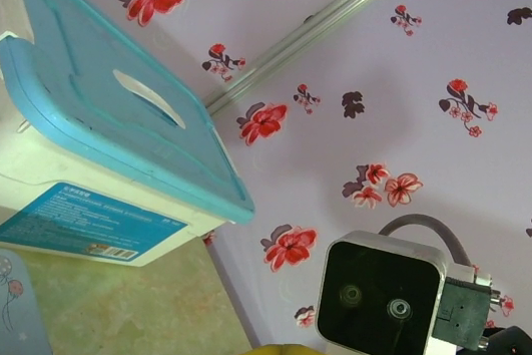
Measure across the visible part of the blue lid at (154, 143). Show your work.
Actual size ≈ 28.5 cm
Edge pixels: (35, 42), (246, 221)
Apparent size = √((246 - 35)² + (221 - 42)²) = 277 px
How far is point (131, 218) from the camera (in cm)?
41.9
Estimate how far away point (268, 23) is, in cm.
77.7
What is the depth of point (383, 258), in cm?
14.1
